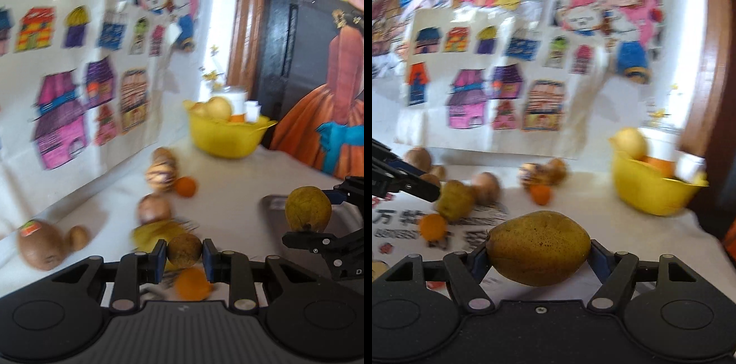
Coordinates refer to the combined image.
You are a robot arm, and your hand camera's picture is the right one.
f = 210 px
Q1. Hey, which is nearer the camera, the bowl at (651,193) or the speckled yellow-green pear at (538,248)?
A1. The speckled yellow-green pear.

Q2. the depth at the spot at (406,138)?
A2. Approximately 0.304 m.

Q3. The spot at (502,186) is how far from the camera?
A3. Approximately 0.351 m.

Q4. What depth would a depth sensor at the camera report for the spot at (607,208)?
A4. Approximately 0.356 m.

